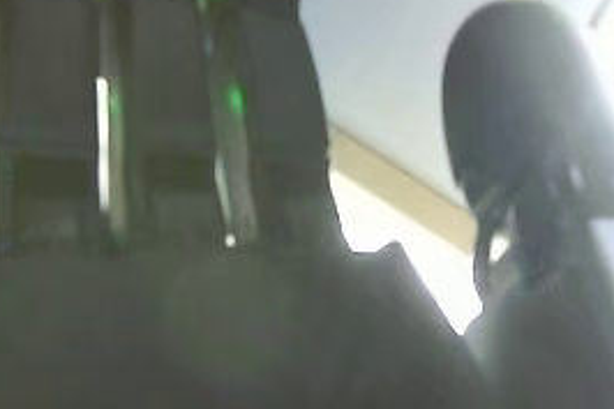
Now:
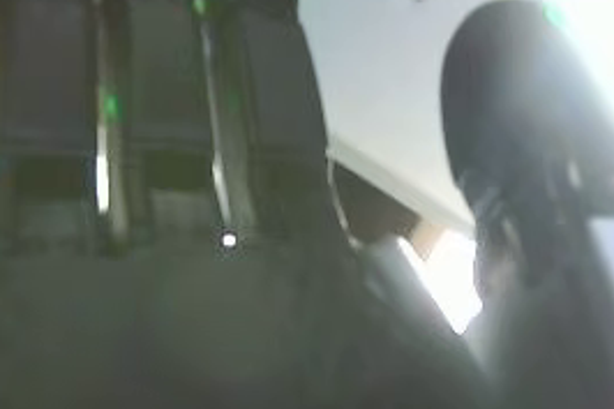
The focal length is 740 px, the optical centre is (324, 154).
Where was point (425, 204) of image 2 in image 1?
hidden
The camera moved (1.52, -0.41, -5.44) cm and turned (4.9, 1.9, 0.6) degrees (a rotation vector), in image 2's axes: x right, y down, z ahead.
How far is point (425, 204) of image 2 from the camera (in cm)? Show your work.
In image 1: hidden, so can't triangulate
Depth: about 20.7 cm
